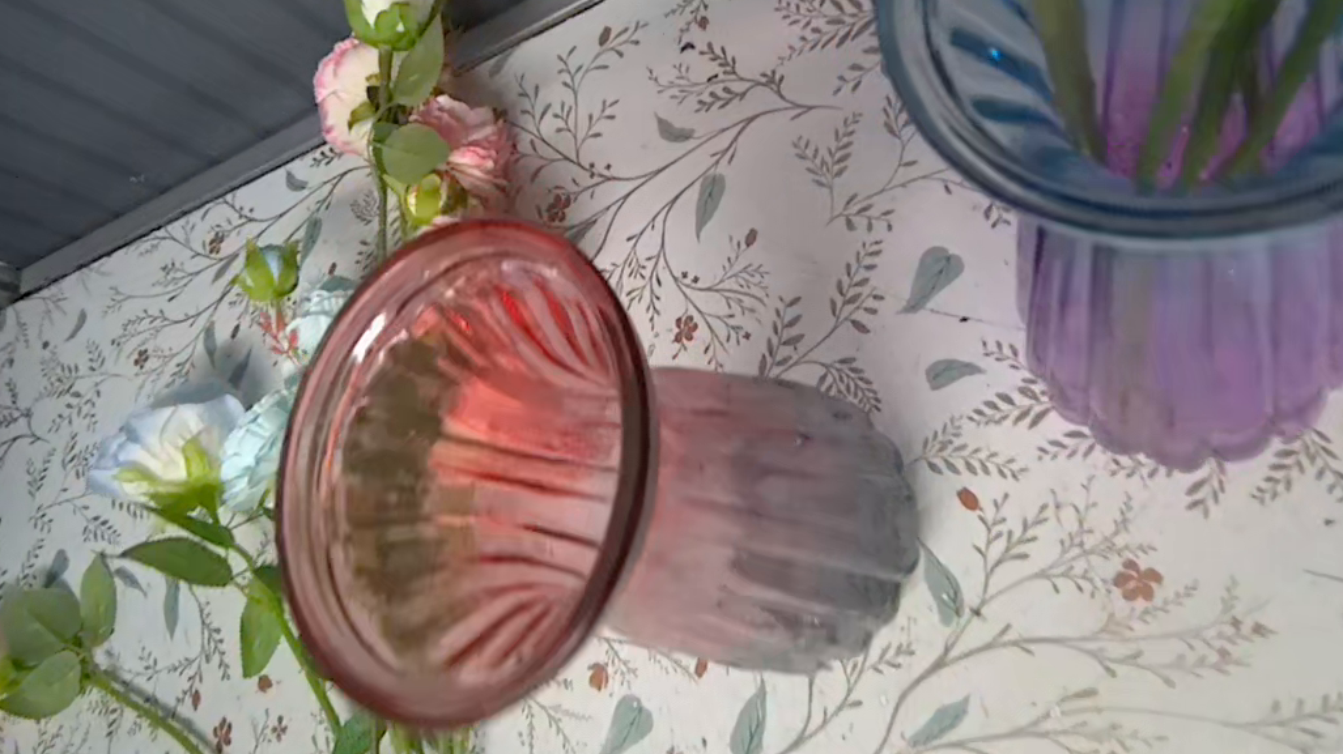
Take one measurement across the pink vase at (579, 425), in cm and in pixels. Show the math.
Real size ≈ 7.6 cm
Edge pixels: (548, 232), (612, 630)
Size in pixels = √((612 − 548)² + (630 − 232)²) = 403 px
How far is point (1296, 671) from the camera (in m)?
0.285
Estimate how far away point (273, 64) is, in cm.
57.3
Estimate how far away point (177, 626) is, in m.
0.530
